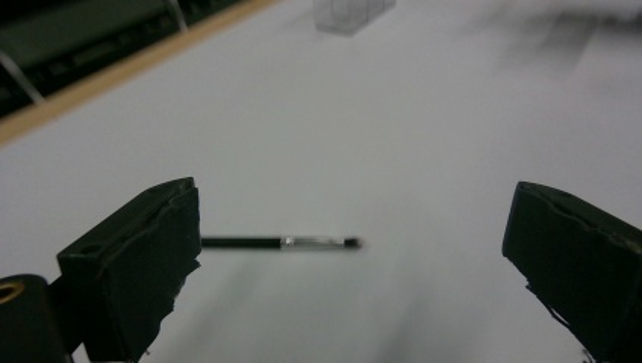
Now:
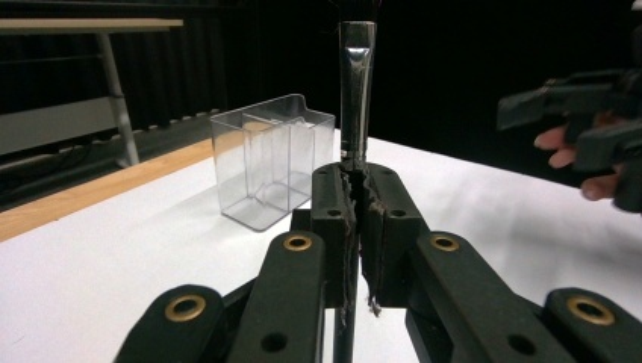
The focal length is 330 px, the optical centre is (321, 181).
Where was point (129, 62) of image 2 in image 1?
out of view
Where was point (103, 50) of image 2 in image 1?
out of view
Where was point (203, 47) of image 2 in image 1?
out of view
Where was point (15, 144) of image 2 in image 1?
[90, 32]
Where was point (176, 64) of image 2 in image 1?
out of view
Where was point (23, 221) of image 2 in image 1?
[174, 50]
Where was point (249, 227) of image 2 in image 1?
[339, 34]
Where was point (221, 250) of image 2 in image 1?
[324, 47]
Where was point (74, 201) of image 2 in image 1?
[200, 37]
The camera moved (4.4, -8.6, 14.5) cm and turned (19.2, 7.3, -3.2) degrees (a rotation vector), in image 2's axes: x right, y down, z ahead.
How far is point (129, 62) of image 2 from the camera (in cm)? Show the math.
Match in image 1: out of view, so can't triangulate
Depth by eye ≈ 199.9 cm
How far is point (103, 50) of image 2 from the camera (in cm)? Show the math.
Match in image 1: out of view, so can't triangulate
Depth by eye ≈ 140.1 cm
